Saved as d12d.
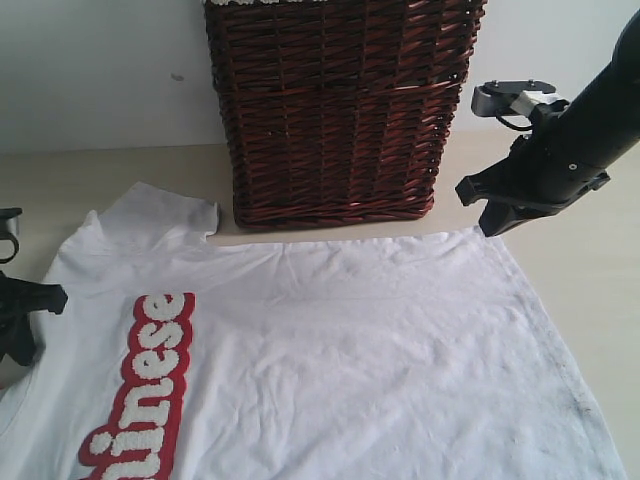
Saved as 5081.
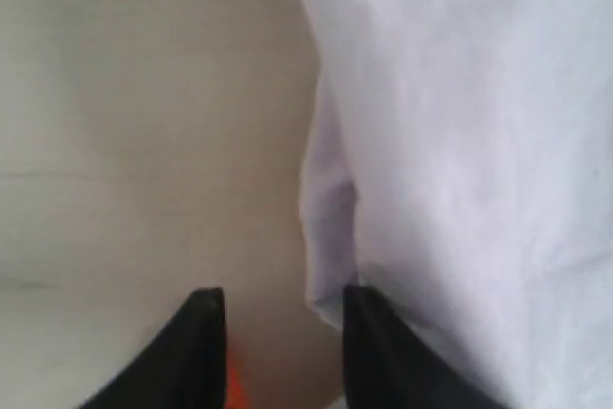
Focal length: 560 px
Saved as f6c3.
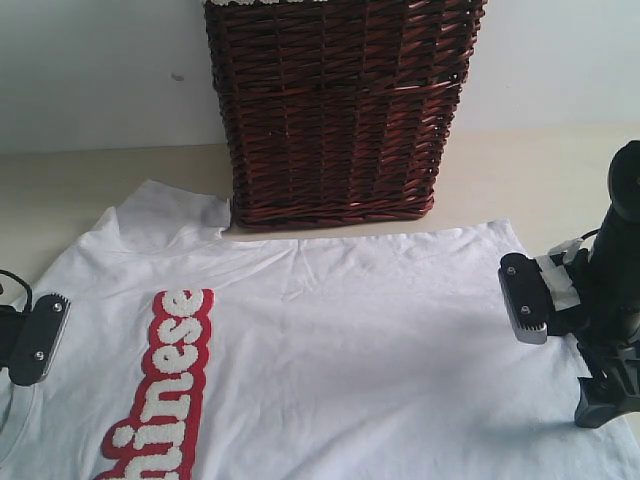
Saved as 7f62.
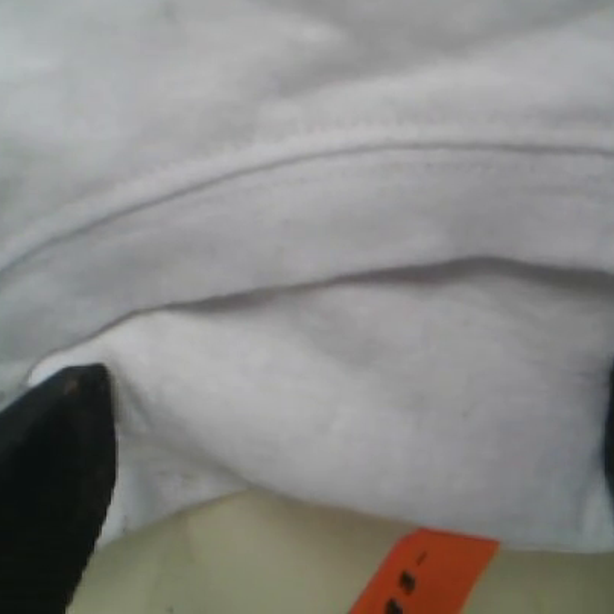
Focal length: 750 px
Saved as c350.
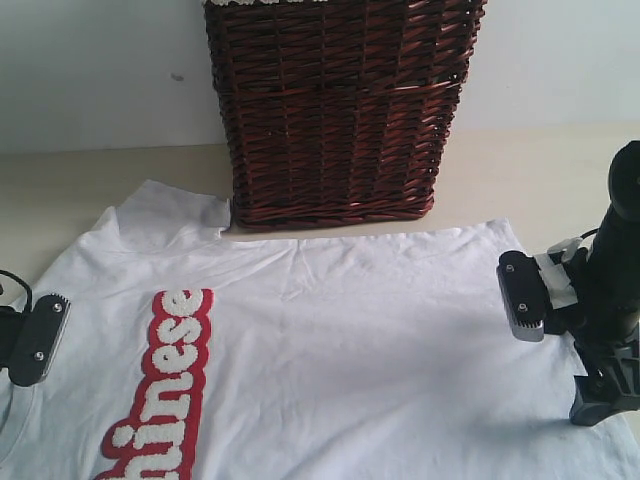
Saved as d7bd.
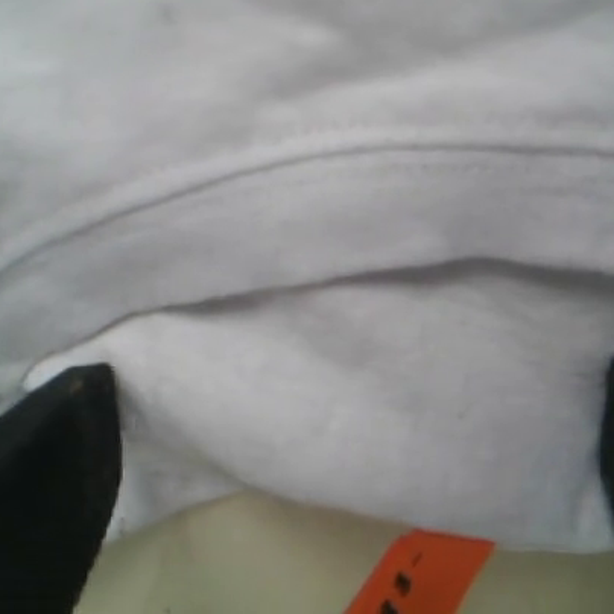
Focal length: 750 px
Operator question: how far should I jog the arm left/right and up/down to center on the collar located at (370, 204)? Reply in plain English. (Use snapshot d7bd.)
Move 0.0 inches right and 1.4 inches up to align with the collar located at (370, 204).
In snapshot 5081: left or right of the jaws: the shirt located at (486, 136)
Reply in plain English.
right
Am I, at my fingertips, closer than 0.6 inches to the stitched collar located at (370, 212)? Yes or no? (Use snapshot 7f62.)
No
